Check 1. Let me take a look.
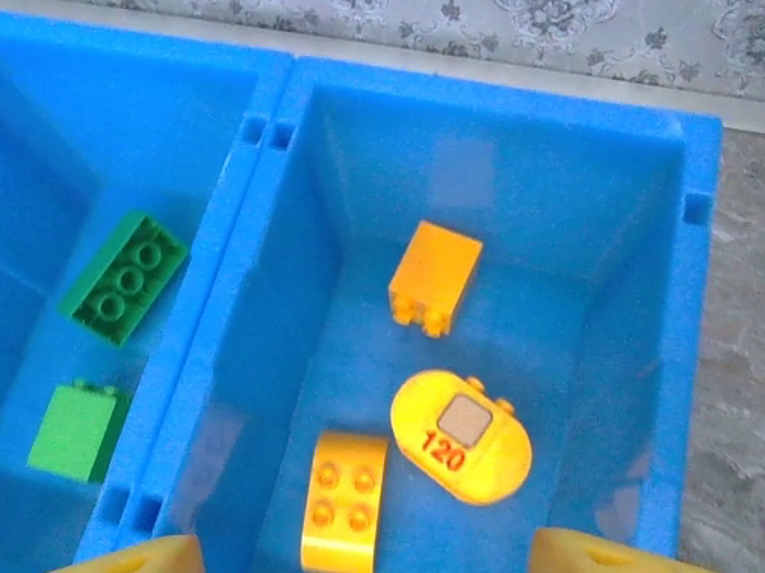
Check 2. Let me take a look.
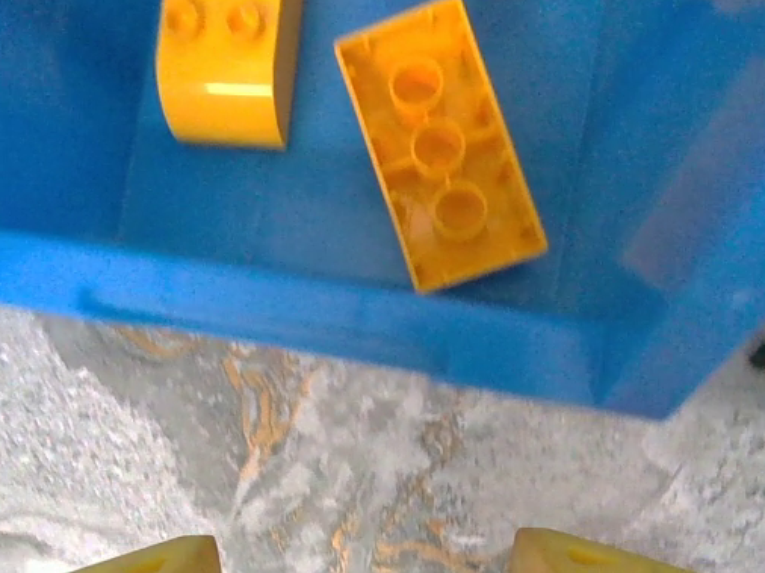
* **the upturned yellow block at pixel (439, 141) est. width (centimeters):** 3.2
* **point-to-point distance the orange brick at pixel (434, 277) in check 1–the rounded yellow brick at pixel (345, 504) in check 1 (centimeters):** 10.8
